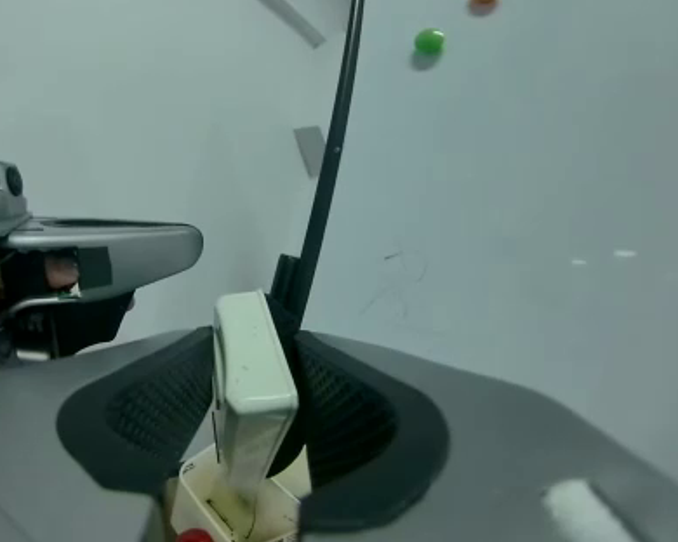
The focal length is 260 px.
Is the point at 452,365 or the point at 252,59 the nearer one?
the point at 452,365

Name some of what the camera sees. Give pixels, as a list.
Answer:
- open box [242,535]
- eraser [252,372]

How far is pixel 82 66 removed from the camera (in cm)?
32.7

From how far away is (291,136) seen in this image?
0.974 meters

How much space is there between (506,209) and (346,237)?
4.95 inches

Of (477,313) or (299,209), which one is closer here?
(477,313)

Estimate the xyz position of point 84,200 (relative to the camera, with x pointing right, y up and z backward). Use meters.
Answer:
(-0.648, 0.150, -0.456)

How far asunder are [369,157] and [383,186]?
1.27 inches

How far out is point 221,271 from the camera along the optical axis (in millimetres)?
866

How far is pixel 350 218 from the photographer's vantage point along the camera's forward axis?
234 millimetres

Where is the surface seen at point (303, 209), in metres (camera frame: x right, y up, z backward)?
(-0.146, 0.260, -1.095)

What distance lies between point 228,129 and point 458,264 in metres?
0.852

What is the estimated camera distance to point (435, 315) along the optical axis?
197mm

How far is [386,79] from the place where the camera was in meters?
0.216

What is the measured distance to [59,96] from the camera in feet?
1.028

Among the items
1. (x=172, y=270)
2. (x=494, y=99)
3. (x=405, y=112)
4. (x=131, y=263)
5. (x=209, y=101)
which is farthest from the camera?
(x=209, y=101)

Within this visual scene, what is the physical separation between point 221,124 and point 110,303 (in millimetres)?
817

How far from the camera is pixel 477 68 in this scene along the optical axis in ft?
0.579
